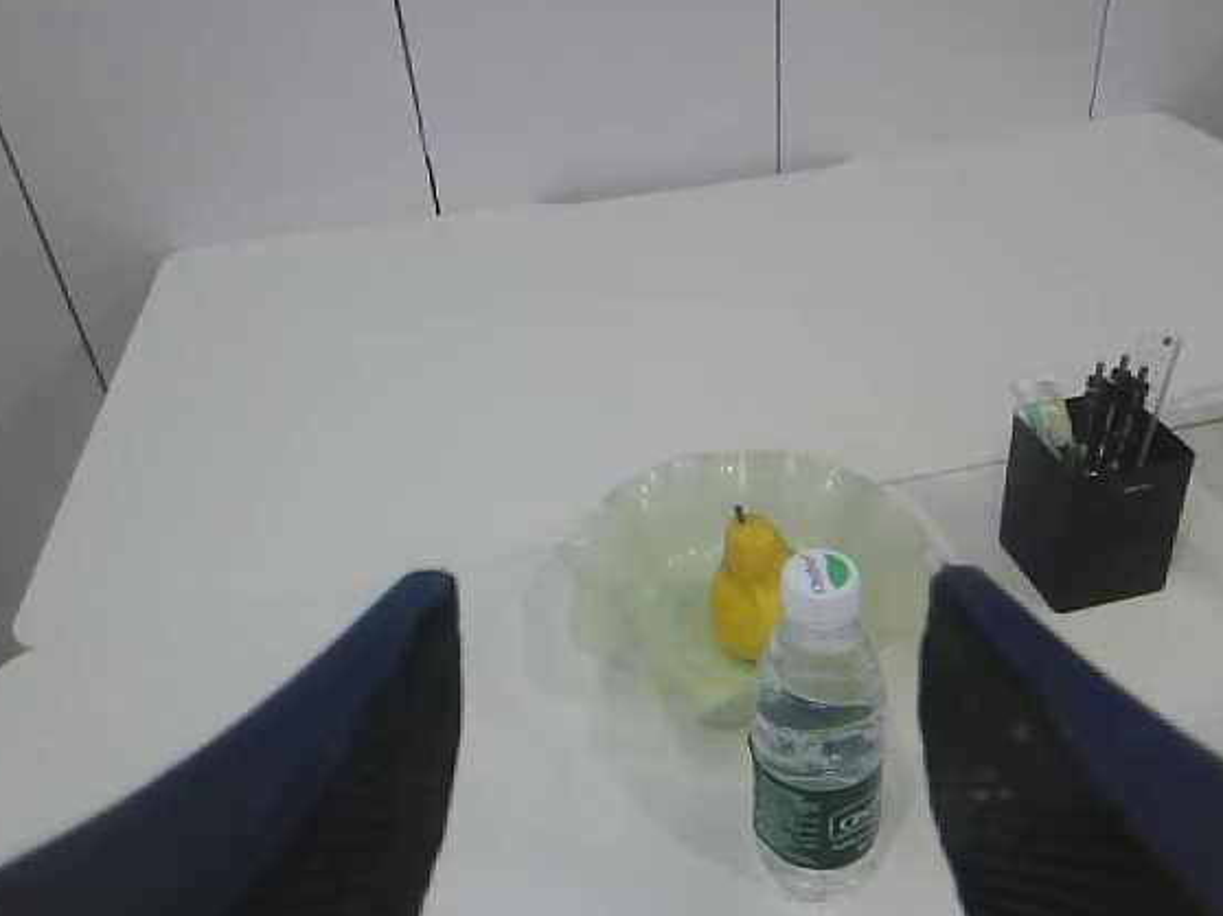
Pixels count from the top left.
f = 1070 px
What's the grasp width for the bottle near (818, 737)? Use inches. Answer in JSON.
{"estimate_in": 2.1}
